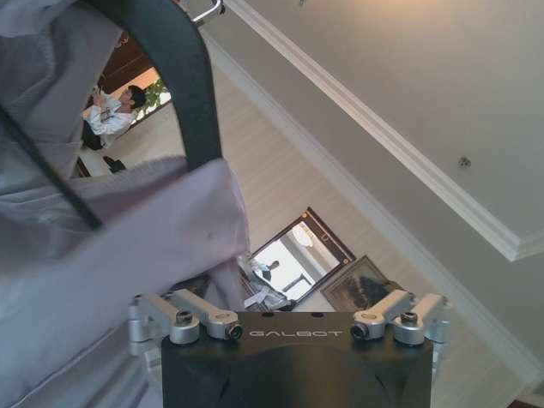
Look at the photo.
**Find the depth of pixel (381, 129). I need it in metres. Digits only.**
2.92

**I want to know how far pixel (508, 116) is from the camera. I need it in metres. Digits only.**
1.89

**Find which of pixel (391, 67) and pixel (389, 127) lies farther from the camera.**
pixel (389, 127)

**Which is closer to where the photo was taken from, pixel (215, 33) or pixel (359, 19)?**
pixel (359, 19)

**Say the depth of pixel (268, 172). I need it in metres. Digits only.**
4.03

